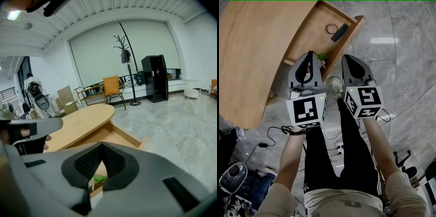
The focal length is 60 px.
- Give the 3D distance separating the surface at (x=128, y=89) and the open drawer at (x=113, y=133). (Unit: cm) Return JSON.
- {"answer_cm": 162.7}
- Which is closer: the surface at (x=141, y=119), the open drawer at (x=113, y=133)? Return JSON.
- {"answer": "open drawer at (x=113, y=133)"}
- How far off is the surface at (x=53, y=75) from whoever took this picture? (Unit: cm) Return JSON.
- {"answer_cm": 167.8}
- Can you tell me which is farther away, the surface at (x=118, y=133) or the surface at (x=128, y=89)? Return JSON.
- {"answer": "surface at (x=128, y=89)"}
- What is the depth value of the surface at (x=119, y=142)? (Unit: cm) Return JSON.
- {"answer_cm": 34.6}
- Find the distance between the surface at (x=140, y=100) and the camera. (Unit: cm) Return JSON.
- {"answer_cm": 179.4}
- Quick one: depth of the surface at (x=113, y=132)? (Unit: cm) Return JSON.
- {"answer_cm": 41.6}
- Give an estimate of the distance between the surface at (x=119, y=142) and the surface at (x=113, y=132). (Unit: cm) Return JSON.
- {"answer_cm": 8.6}
